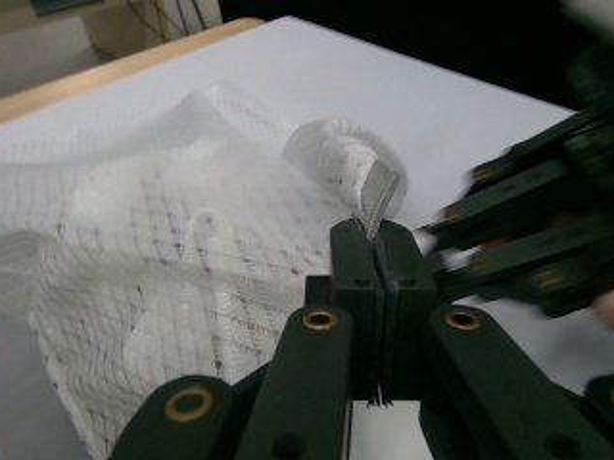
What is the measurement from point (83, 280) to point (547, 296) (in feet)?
0.543

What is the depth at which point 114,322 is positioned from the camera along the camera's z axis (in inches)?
6.12

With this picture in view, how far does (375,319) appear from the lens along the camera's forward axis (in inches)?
3.11

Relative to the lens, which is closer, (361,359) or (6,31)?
(361,359)

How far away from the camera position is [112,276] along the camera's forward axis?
0.534 ft

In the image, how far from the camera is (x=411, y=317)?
76 millimetres

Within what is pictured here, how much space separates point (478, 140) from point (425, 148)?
5.2cm

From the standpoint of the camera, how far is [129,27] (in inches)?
58.83

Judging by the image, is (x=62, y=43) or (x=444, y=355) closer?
(x=444, y=355)

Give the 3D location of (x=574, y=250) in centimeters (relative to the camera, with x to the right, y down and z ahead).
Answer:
(8.7, 0.7, 13.2)

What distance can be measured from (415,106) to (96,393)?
1.186 ft

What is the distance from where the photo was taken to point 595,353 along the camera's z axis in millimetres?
217

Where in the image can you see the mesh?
(158, 221)

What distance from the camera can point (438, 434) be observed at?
6.9 cm

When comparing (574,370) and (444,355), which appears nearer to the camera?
(444,355)

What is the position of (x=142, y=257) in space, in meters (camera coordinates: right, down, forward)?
(-0.062, 0.011, 0.161)

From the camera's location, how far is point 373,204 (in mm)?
121

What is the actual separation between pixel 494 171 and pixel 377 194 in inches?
3.16
